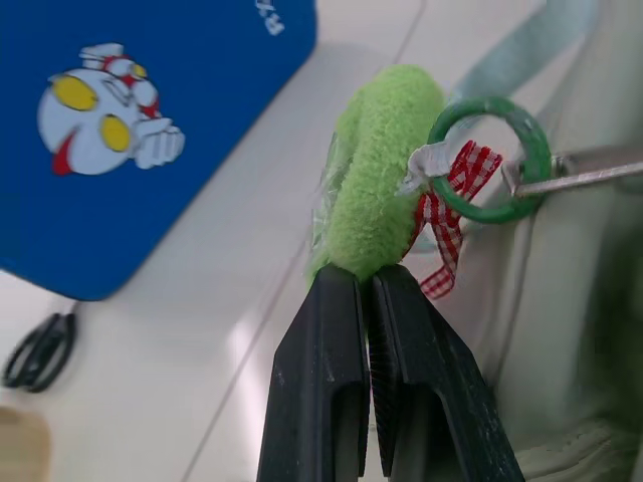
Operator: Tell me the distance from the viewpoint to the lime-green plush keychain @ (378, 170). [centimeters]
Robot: 8.4cm
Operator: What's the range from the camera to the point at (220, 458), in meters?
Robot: 0.224m
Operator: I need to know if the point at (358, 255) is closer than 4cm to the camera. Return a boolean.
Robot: false
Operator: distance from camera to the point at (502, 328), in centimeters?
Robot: 7.4cm
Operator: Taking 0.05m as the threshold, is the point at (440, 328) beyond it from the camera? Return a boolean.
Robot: true
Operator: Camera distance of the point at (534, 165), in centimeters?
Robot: 7.0cm
